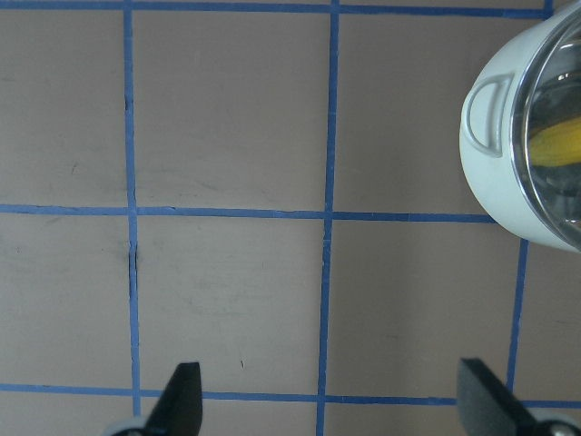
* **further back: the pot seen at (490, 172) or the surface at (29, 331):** the surface at (29, 331)
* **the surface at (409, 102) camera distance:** 49 centimetres
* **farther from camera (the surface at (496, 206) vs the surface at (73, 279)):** the surface at (73, 279)
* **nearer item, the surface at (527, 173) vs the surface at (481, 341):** the surface at (527, 173)
